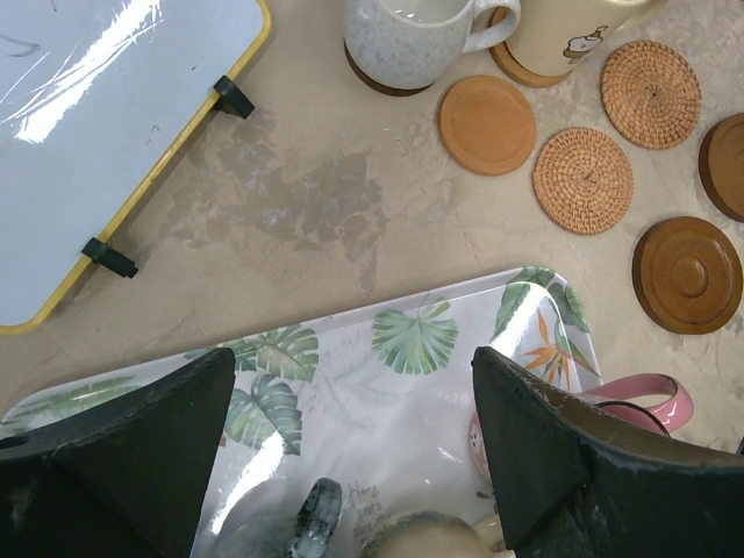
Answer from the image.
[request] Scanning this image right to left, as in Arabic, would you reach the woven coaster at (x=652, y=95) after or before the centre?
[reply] before
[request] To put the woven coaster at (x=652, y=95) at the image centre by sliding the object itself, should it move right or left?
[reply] left
